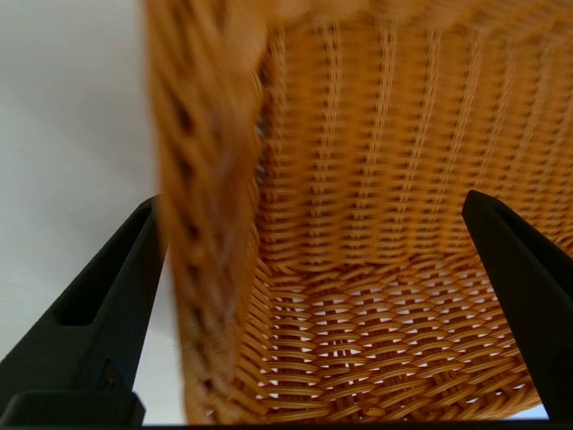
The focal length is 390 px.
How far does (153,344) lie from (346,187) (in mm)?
132

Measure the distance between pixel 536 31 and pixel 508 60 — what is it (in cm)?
1.7

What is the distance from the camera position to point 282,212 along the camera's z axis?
0.187m

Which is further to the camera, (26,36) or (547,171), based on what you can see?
(547,171)

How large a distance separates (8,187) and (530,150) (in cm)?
24.9

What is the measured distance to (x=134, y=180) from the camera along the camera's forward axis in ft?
0.544

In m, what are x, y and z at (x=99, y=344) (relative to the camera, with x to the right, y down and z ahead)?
(-0.034, 0.024, 0.071)

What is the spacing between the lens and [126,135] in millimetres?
157

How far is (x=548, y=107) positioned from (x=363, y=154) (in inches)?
4.16

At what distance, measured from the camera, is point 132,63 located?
145mm

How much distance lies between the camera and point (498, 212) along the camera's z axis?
4.09 inches

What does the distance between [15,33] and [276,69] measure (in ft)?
0.297

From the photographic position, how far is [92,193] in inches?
6.42

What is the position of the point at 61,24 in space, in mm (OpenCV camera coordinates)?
(-77, -65, 133)

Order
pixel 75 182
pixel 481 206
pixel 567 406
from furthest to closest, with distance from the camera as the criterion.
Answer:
1. pixel 75 182
2. pixel 481 206
3. pixel 567 406

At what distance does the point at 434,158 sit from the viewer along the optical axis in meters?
0.191

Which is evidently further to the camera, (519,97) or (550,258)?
(519,97)

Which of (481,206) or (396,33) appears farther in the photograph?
(396,33)

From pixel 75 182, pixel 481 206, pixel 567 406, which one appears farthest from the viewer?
pixel 75 182

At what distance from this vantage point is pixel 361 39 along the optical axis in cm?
15.8

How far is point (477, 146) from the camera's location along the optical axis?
7.68 inches

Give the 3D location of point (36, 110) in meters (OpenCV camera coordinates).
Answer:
(-0.092, -0.038, 0.144)

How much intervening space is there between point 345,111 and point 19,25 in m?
0.123
